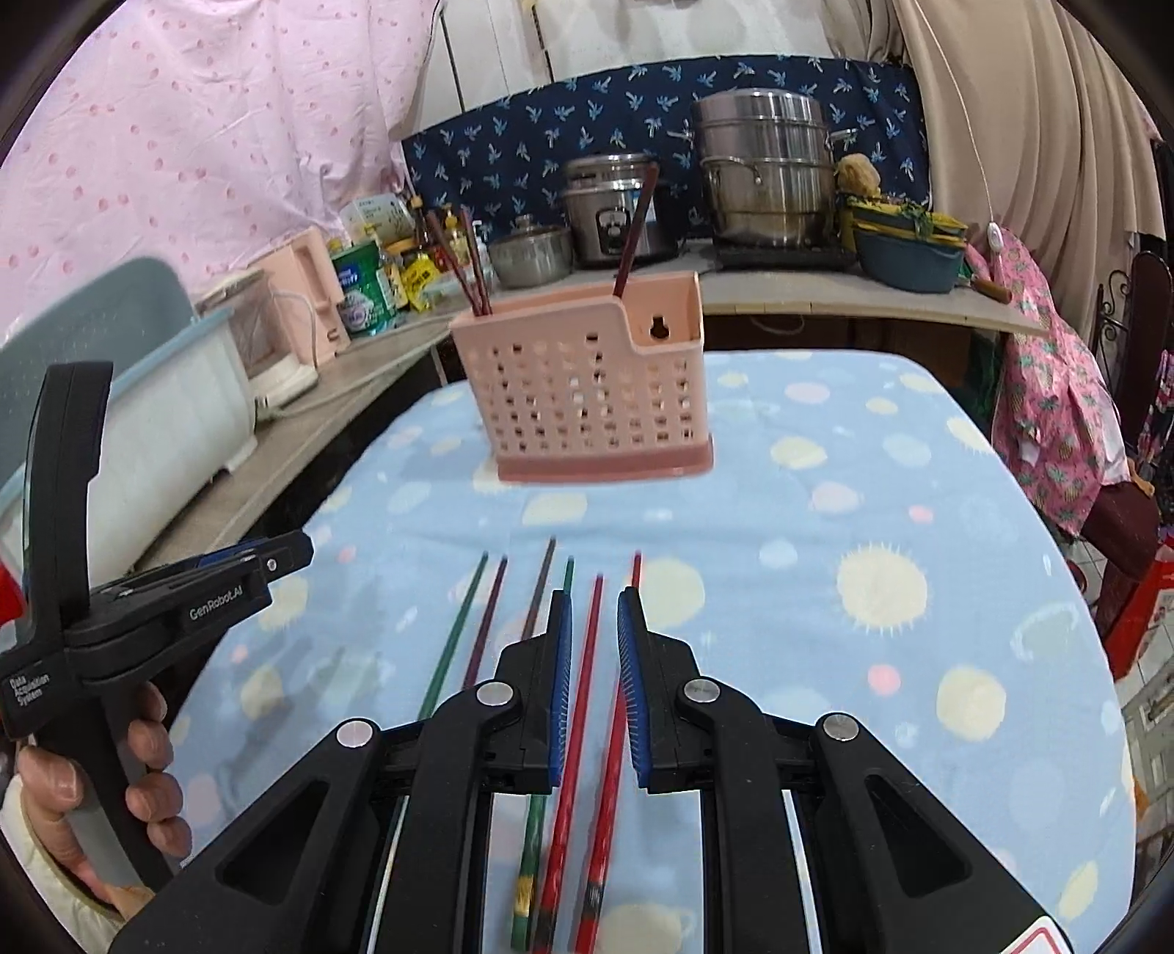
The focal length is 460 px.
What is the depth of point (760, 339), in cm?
70.1
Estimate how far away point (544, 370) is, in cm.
32.2
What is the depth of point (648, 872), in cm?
14.5
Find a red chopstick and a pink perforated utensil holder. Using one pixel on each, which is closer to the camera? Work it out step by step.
Red chopstick: pixel (587, 660), depth ≈ 24.1 cm
Pink perforated utensil holder: pixel (587, 390), depth ≈ 32.4 cm
Comparison: 24.1 < 32.4
Closer: red chopstick
